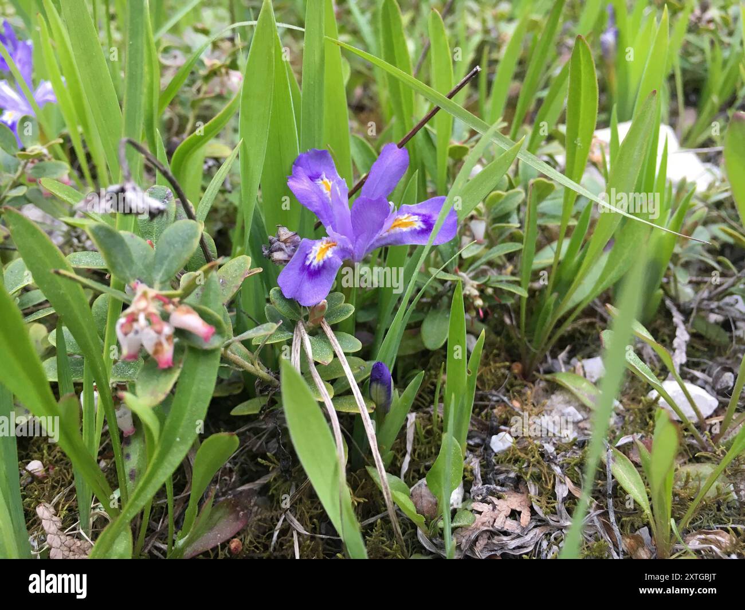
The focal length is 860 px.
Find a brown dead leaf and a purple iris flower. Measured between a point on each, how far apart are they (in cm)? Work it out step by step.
Brown dead leaf: at (59, 537), depth ≈ 20.1 cm
Purple iris flower: at (354, 221), depth ≈ 20.8 cm
Offset across the image ≈ 10.1 cm
Depth offset = 20.8 − 20.1 = 0.7 cm
Distance = √(offset across the image² + depth offset²) = √(10.1² + 0.7²) = 10.1 cm
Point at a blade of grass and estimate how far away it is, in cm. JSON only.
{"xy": [606, 397], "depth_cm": 15.6}
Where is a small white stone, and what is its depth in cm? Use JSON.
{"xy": [683, 402], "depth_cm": 23.9}
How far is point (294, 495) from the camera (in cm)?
21.6
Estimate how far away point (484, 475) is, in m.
0.225
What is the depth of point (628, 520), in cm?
21.2
